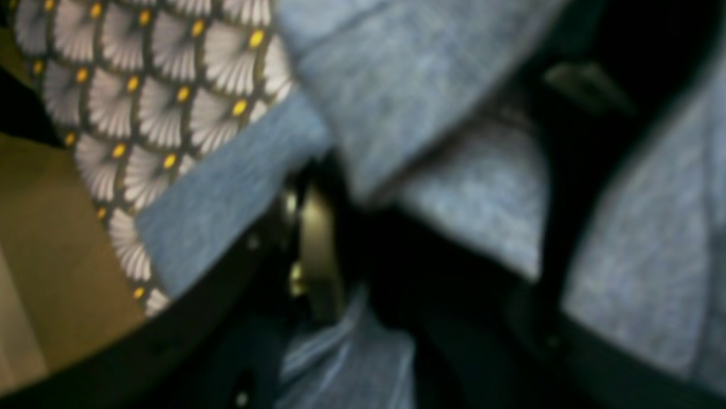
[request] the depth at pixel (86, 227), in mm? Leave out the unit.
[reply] 1077
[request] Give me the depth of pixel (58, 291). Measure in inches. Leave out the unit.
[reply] 42.9
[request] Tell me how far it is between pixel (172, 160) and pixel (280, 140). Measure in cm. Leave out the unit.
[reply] 5.7
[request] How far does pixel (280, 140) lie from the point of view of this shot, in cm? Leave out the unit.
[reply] 13.6
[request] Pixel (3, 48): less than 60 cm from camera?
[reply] No
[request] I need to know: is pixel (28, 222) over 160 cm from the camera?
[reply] No
